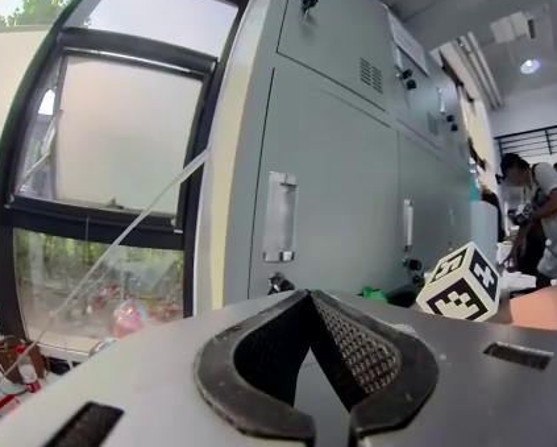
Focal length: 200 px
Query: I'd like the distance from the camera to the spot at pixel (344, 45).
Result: 28 cm or so.
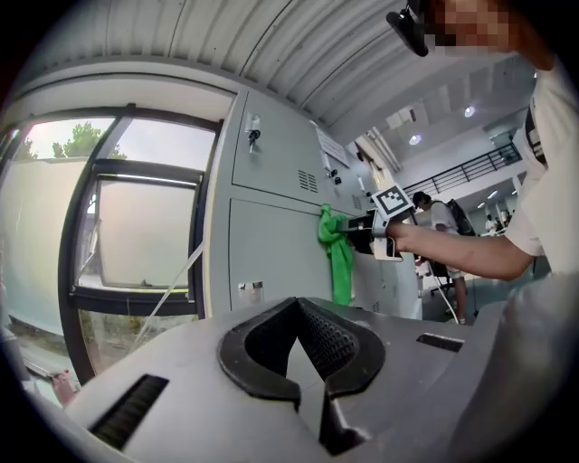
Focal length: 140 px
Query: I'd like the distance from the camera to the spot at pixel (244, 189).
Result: 26 cm or so.
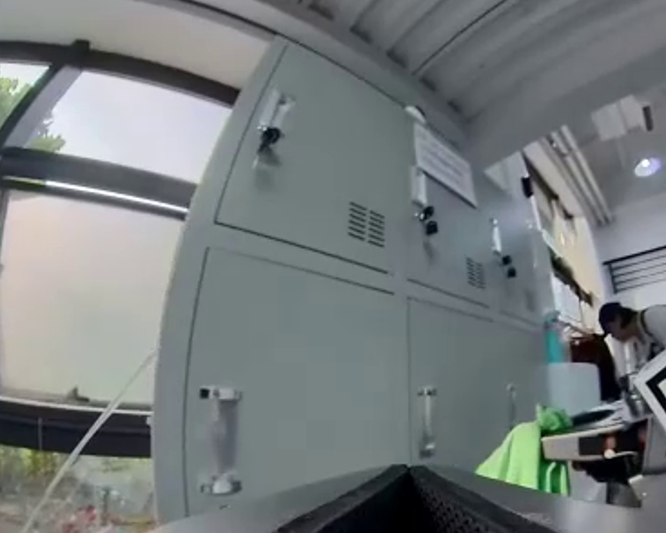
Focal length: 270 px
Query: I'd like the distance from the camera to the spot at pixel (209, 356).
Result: 27 cm or so.
